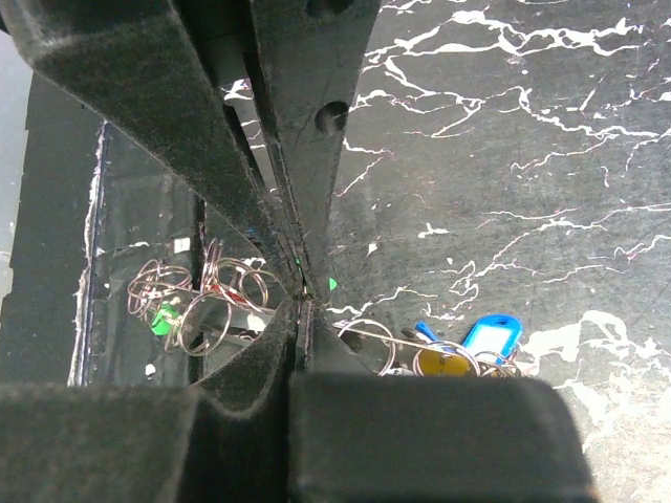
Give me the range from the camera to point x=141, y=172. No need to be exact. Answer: 29 centimetres
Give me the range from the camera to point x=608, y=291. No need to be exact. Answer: 23 centimetres
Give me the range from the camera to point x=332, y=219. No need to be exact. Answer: 27 centimetres
